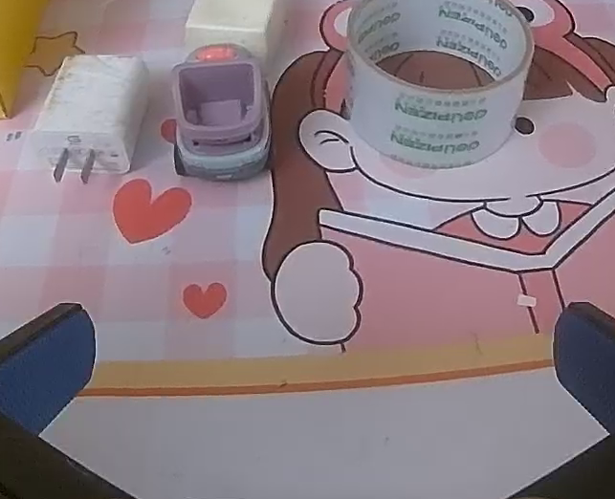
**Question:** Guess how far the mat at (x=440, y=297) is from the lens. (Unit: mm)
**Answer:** 269 mm

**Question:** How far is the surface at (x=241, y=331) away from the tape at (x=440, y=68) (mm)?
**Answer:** 169 mm

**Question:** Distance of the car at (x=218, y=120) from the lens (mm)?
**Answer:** 285 mm

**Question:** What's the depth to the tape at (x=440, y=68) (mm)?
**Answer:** 342 mm

